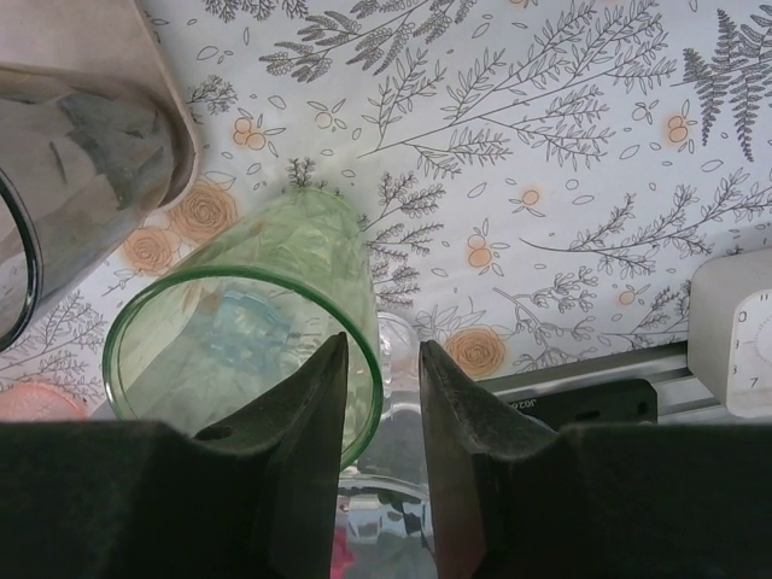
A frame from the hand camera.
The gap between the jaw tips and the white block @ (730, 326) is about 8.2 inches.
